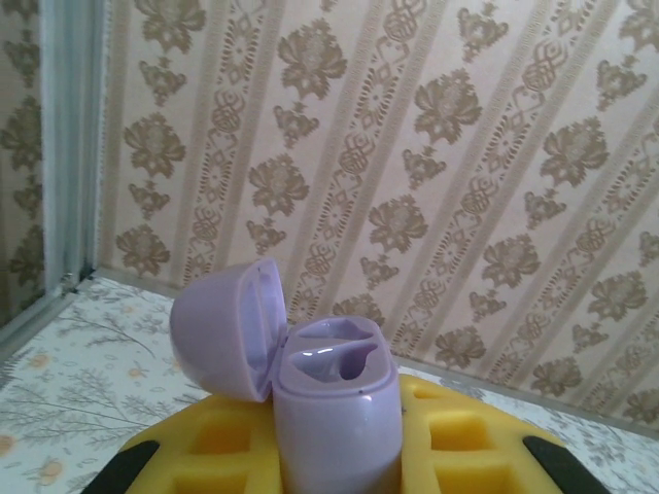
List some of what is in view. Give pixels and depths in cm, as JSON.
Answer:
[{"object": "lilac charging case", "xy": [336, 412], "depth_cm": 5.8}]

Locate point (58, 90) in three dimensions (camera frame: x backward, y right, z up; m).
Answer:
(-0.384, -0.266, 0.153)

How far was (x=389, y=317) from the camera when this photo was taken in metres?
0.516

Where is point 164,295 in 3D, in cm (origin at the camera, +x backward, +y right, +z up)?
(-47.8, -20.2, -5.8)

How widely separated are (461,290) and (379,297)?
3.97 inches

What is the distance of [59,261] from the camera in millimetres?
469

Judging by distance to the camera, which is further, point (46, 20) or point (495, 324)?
point (495, 324)

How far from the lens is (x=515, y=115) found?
398 mm

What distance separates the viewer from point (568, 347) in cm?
51.5

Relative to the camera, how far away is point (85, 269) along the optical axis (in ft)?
1.603

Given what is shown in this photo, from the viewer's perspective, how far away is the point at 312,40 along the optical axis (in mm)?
382

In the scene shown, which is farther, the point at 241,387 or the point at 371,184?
the point at 371,184

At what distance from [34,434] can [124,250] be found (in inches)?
9.83

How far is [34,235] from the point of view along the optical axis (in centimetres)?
43.0

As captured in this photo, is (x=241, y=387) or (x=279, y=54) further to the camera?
(x=279, y=54)

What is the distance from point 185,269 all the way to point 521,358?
0.453 meters

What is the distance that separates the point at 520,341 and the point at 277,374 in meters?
0.524

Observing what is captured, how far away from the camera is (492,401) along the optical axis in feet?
1.600
